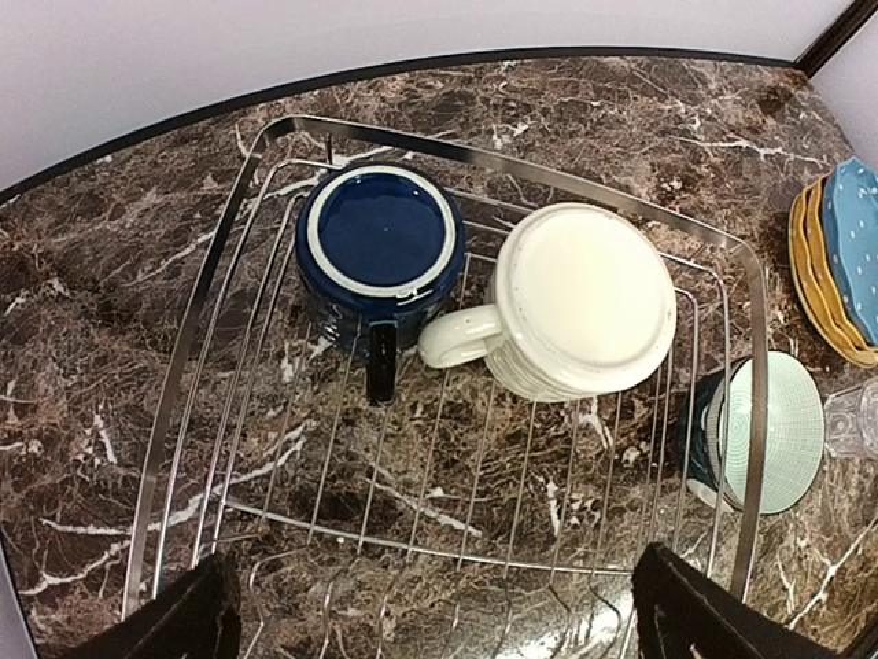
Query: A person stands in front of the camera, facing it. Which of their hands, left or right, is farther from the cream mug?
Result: right
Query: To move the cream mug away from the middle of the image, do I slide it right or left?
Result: right
